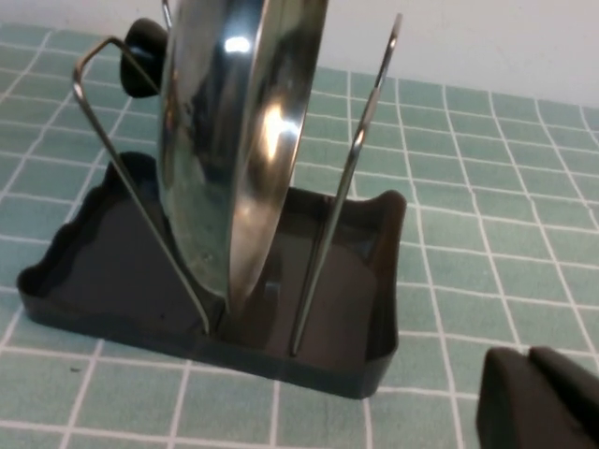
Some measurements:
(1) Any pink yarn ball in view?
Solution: No.
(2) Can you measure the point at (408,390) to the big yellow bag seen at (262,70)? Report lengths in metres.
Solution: No big yellow bag in this image.
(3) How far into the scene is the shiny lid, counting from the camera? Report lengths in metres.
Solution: 0.205 metres.
